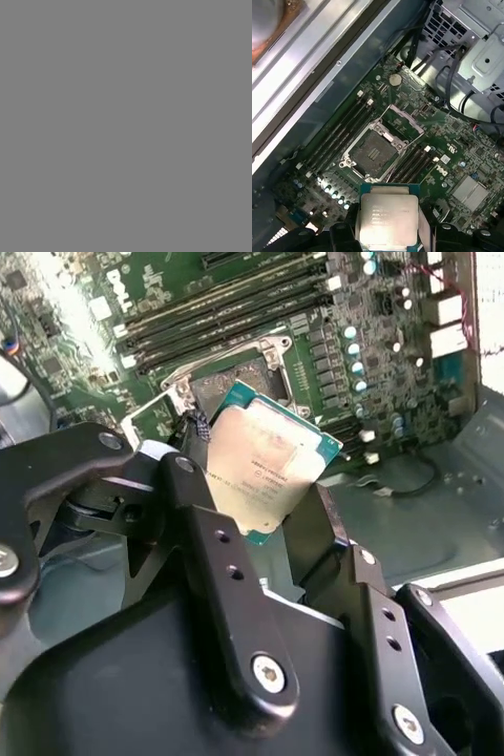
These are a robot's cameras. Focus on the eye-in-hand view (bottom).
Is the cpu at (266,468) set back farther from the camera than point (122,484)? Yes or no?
yes
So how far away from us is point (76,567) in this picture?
37.5 centimetres
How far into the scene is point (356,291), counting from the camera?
28.9 centimetres
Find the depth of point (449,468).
31.5 centimetres
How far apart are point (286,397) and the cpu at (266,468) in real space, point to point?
18.6 centimetres
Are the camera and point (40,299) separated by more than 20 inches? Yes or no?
no
